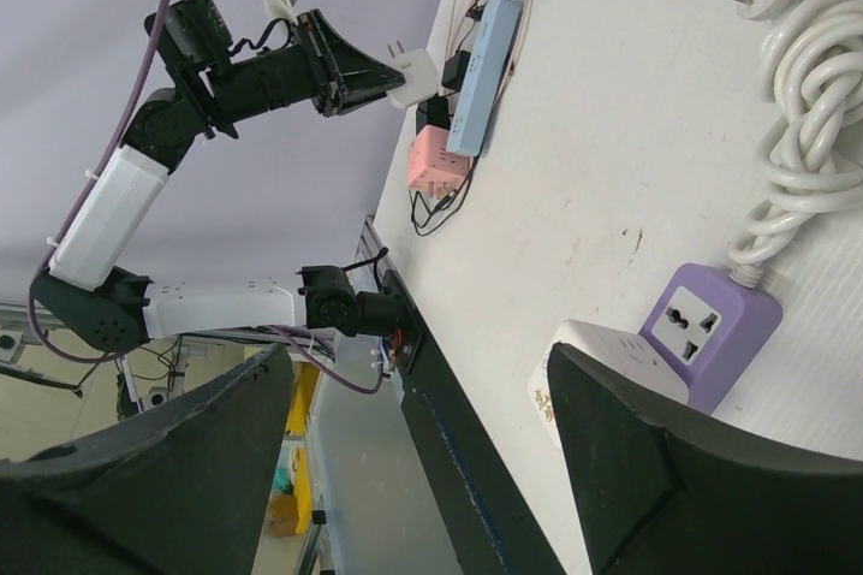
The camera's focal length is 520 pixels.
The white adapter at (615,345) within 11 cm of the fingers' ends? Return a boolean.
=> False
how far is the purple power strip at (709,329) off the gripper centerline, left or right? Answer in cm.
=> 15.2 to the right
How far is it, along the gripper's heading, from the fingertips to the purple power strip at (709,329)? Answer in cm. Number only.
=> 7.2
